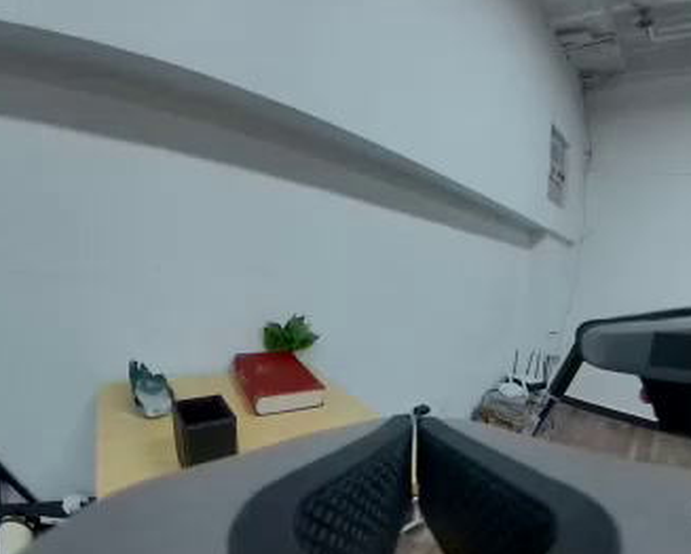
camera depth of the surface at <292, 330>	105.8 cm
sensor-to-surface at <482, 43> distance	125.8 cm
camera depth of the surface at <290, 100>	79.3 cm
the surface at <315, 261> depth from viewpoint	109.9 cm
